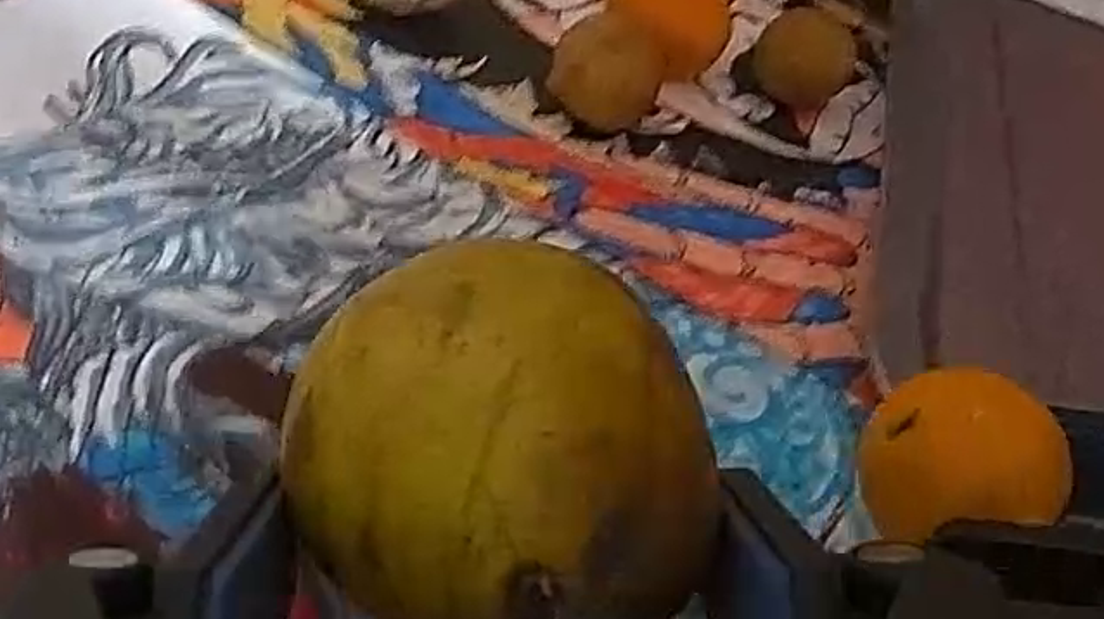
A shout from the camera bounces off each object. Which of the brown stickered fruit seen at (x=604, y=78) or the orange seen at (x=961, y=445) sends its echo back quicker? Format: JSON
Answer: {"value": "the orange"}
Looking at this photo, which side of the orange seen at (x=961, y=445) holds the brown stickered fruit seen at (x=604, y=78), left or right? Format: JSON
Answer: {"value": "left"}
If a sheet slid horizontally across the camera's lens and covered the brown stickered fruit seen at (x=604, y=78) before the orange seen at (x=961, y=445), which side did it come in from, left or right? Format: JSON
Answer: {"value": "left"}
